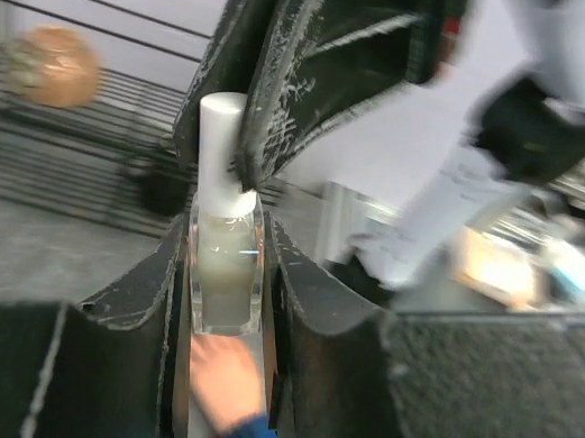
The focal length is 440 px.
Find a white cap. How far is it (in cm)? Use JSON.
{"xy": [220, 195], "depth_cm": 11.5}
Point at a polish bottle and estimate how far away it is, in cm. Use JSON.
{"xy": [225, 219], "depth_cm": 11.8}
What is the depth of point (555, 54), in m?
0.322
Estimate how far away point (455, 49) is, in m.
0.145
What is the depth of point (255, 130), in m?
0.109
